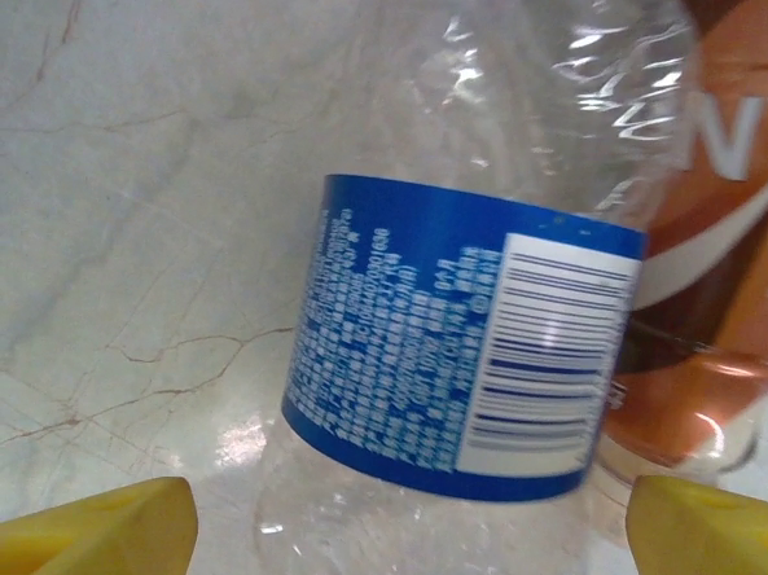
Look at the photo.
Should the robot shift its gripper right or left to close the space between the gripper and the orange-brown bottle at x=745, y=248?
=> right
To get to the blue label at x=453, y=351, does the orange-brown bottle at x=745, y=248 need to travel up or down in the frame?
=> down
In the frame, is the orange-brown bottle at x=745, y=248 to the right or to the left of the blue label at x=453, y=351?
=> right
